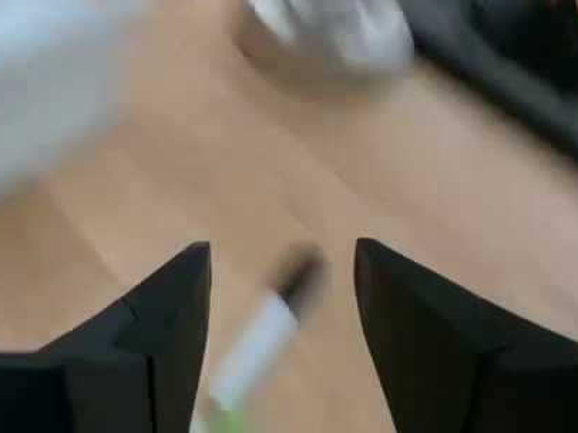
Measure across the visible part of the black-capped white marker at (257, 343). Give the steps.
Actual size ≈ 2.0 cm
Endpoints: (239, 334), (279, 355)
Size in the image = √((279 - 239)² + (355 - 334)²) = 45 px
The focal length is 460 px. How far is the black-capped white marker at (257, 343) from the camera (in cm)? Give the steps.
Distance from the camera = focal length · actual size / size in the image = 460 · 2.0 / 45 = 20.4 cm
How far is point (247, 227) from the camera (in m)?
0.251
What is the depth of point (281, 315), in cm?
22.0
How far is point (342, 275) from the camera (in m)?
0.244
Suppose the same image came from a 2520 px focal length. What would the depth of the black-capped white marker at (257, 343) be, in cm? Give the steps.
Distance from the camera = focal length · actual size / size in the image = 2520 · 2.0 / 45 = 112.0 cm
